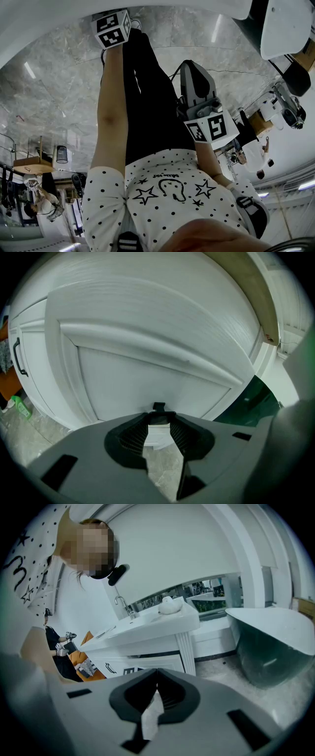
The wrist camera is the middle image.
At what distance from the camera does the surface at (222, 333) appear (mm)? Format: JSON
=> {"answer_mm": 50}
